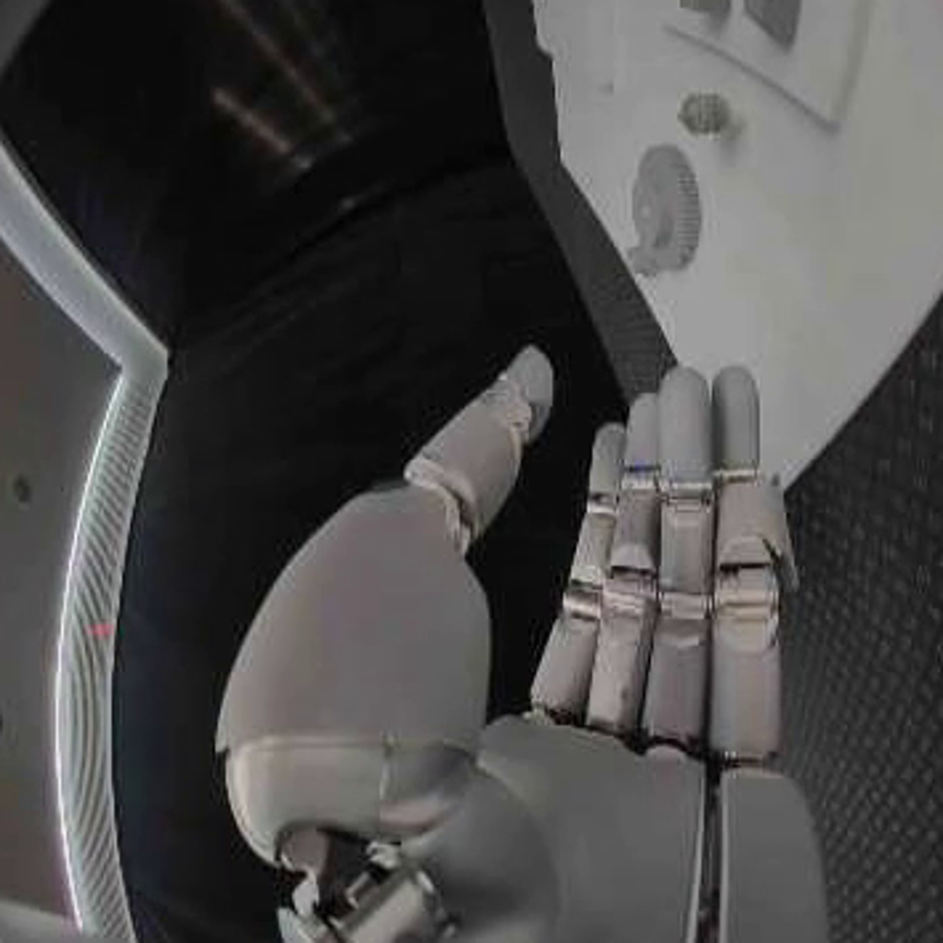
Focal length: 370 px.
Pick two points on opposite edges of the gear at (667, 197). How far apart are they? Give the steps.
Real span: about 6.2 cm
Edges: (659, 271), (673, 144)
Span in the image = sqrt((673 - 659)^2 + (271 - 144)^2) = 128 px
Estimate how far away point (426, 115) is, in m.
0.836
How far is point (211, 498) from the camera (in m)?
0.910
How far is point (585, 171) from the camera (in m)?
0.290
